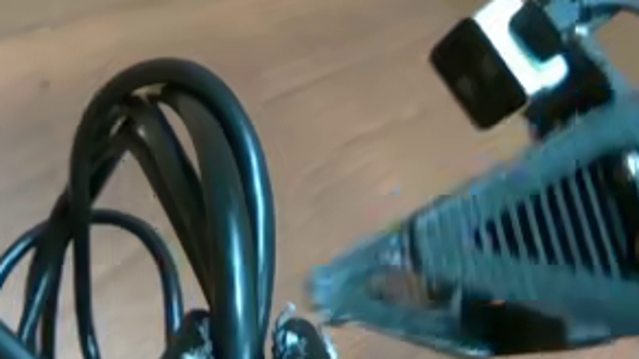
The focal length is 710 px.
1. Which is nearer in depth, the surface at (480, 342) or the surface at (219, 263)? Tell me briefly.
The nearer one is the surface at (219, 263).
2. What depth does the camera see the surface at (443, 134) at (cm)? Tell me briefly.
Approximately 83.6 cm.
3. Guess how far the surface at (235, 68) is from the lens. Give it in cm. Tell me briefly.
Approximately 75.8 cm.
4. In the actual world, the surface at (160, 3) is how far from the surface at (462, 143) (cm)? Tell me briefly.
Close to 38.1 cm.
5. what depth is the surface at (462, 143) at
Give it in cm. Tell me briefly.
About 83.7 cm.
